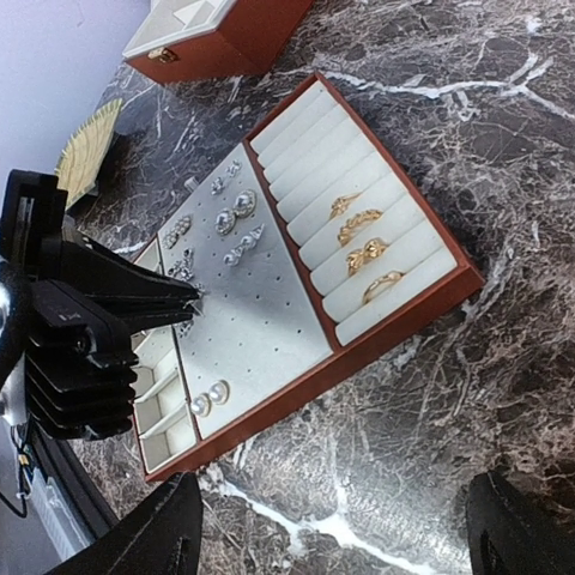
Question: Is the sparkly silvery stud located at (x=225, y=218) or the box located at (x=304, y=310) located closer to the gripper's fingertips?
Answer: The box

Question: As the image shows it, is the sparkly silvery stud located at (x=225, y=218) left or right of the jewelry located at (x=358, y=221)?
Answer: Left

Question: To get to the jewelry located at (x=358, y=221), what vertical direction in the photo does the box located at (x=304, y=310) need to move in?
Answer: Up

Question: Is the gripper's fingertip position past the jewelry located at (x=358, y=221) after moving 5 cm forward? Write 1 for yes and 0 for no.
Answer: 0

